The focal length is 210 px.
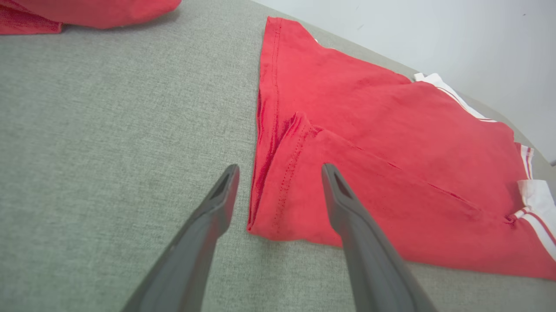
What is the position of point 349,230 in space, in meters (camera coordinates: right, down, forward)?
(0.026, 0.024, 0.077)

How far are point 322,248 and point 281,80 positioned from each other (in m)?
0.152

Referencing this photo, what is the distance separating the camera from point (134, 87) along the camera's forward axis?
0.491 feet

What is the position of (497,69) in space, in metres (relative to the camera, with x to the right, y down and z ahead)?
(0.656, -0.291, 0.596)

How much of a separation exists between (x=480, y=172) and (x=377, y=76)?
0.556ft

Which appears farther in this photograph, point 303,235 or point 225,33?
point 225,33

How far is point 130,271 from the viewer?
0.337 feet

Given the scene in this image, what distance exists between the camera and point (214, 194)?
0.087 metres

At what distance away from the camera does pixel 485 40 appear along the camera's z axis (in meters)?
0.537

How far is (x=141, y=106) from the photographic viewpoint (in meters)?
0.144

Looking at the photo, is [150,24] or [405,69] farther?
[405,69]

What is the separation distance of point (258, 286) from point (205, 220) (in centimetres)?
6.5

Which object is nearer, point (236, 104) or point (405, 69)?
point (236, 104)

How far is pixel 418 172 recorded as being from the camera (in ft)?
0.663

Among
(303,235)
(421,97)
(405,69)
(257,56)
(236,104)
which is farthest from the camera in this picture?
(405,69)

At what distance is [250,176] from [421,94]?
0.274 metres

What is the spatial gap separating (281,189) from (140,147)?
9.3 centimetres

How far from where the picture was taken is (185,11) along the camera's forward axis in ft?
0.734

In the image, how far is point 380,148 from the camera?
0.654ft

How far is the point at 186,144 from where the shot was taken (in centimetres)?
14.2

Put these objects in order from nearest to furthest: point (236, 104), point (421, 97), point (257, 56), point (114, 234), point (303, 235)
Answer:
1. point (114, 234)
2. point (303, 235)
3. point (236, 104)
4. point (257, 56)
5. point (421, 97)

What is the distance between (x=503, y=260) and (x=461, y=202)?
2.61 inches

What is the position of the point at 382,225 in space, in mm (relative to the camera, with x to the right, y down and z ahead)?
(79, 46, 160)
